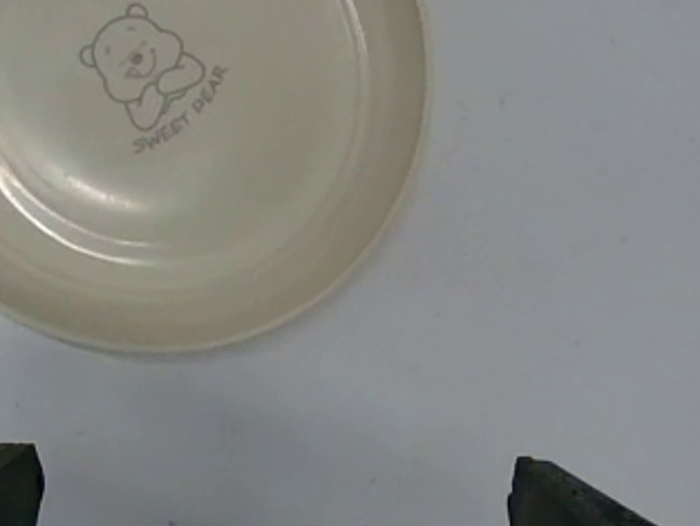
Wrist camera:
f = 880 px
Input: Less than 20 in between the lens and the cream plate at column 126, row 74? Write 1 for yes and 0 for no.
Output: 1
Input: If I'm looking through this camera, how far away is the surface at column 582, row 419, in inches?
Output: approx. 14.6 in
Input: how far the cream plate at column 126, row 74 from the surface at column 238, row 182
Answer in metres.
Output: approx. 0.054 m
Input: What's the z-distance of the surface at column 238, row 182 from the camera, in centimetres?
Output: approx. 33.0 cm
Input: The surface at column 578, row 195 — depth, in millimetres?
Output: approx. 376 mm
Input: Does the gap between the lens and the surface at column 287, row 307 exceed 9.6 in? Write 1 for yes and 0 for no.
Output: 1
